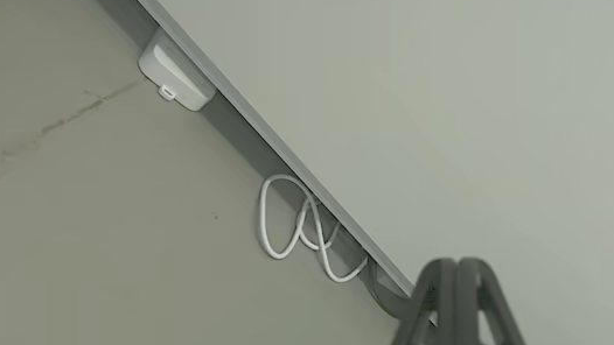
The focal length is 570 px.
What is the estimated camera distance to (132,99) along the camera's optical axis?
777mm

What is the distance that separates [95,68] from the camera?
762 mm

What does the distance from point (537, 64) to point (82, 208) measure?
512 millimetres

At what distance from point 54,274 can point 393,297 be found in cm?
50.4

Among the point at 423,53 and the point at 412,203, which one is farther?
the point at 412,203

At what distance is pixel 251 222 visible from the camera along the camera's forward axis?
31.84 inches

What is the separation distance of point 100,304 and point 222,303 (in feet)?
0.457

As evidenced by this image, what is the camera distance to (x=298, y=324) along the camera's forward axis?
0.772 metres

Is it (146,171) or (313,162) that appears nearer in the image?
(146,171)

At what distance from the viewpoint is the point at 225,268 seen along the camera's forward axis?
0.737 m

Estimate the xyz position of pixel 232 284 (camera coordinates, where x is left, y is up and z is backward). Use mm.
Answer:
(87, -138, -731)

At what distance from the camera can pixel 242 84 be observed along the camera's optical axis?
0.791 meters

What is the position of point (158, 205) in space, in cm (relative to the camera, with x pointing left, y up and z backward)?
(16.3, -4.1, -72.0)

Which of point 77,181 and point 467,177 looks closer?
point 77,181

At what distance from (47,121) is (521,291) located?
24.68 inches

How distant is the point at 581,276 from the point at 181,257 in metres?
0.533

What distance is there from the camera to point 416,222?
0.806 m

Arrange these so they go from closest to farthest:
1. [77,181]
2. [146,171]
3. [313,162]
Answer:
[77,181] → [146,171] → [313,162]

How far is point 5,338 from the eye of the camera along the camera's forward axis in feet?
1.762

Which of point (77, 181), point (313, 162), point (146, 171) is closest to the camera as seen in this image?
point (77, 181)

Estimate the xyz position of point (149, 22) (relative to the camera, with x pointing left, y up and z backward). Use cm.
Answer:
(20.0, 19.8, -86.9)

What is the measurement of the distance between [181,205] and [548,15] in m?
0.482

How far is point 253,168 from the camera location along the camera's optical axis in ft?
2.853
